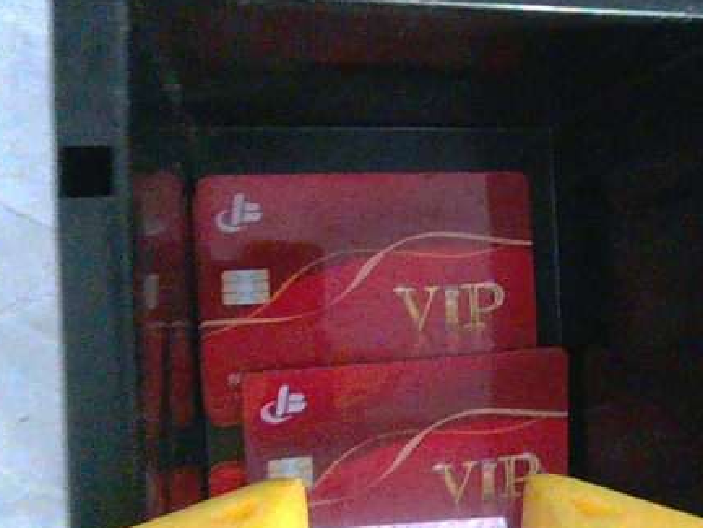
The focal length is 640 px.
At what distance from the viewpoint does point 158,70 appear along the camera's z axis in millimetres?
116

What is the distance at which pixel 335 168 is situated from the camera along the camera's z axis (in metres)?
0.165

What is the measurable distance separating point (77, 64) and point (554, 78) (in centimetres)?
9.1

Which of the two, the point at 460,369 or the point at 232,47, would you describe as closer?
the point at 232,47

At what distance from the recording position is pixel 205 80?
5.05 inches

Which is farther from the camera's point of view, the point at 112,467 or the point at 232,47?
the point at 232,47

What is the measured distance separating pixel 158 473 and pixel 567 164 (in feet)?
0.403

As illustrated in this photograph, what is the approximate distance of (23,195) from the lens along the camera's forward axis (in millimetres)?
162

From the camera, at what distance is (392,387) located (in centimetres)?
16.4

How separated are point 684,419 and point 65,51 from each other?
0.417 ft

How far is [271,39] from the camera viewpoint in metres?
0.108

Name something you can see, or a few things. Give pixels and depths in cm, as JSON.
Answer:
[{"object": "black bin", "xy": [94, 283], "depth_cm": 8.9}, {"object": "red cards", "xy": [362, 275], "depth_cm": 16.3}]

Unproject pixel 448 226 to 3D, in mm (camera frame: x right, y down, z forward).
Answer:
(26, -10, 166)

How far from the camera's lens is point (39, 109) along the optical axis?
16.4 cm

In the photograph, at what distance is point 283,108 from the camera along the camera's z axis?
147 millimetres

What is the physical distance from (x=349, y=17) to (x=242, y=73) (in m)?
0.032

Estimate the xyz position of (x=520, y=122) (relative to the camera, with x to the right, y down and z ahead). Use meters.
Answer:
(0.044, -0.037, 0.164)

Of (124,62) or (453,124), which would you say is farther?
(453,124)
